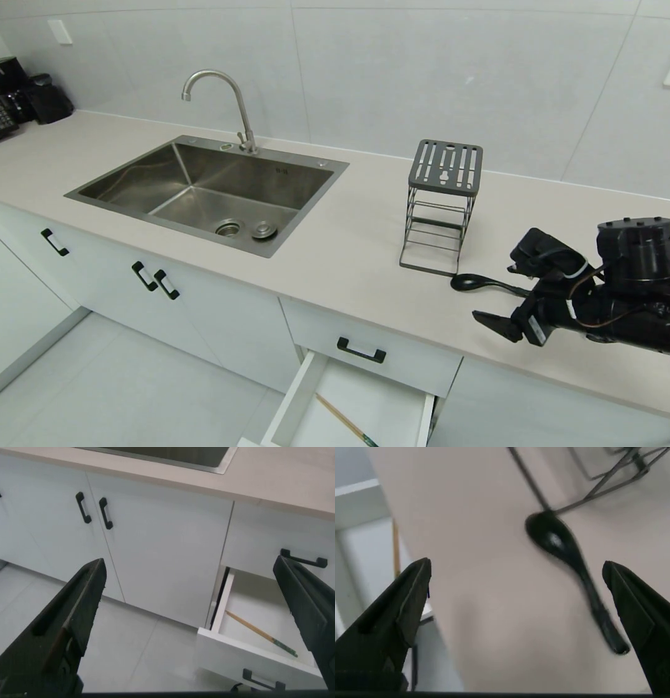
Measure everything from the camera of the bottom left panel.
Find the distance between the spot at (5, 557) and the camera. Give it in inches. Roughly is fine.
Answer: 47 in.
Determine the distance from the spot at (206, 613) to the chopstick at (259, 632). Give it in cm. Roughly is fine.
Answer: 21 cm.
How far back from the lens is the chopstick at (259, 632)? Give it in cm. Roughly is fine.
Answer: 69 cm.
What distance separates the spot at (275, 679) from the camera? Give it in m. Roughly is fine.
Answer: 0.55 m.
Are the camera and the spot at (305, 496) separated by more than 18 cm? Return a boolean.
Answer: True
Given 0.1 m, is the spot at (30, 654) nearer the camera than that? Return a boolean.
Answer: True
